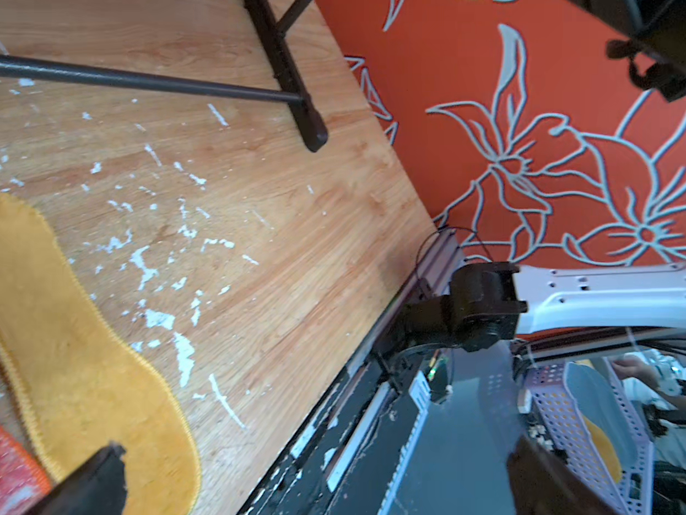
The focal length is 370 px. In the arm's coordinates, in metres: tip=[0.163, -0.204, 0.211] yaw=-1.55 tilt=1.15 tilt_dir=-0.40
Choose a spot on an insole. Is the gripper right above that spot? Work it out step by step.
Insole: at (91, 391)
Spot straight below the gripper: (87, 471)
Error right in the picture ≈ -0.009 m
Error up in the picture ≈ 0.042 m
Picture right, in the arm's axes = (cos(yaw), sin(yaw)) = (cos(-1.55), sin(-1.55)) = (0.021, -1.000)
Picture up, in the arm's axes = (-sin(yaw), cos(yaw)) = (1.000, 0.021)
Move = error right × picture right + error up × picture up = -0.009 × (0.021, -1.000) + 0.042 × (1.000, 0.021) = (0.042, 0.010) m
Target = tip + move = (0.163, -0.204) + (0.042, 0.010) = (0.205, -0.194) m
Length of the move = √(0.042² + 0.010²) = 0.043 m
Lined up (within 0.02 m)? 0.043 ≥ 0.02, so no
